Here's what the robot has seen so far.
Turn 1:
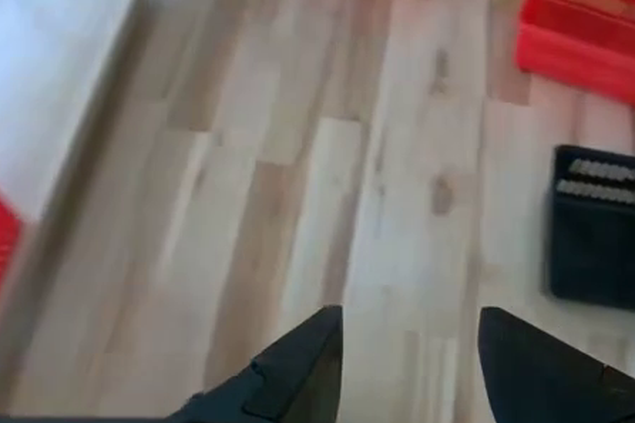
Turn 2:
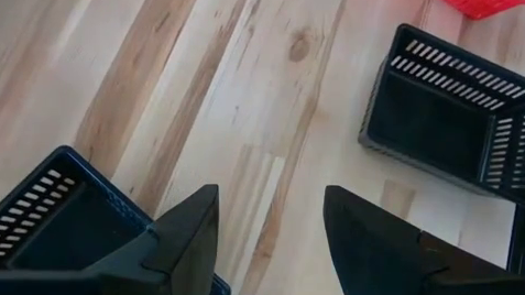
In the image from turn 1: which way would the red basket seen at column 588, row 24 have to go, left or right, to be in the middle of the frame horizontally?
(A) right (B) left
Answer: B
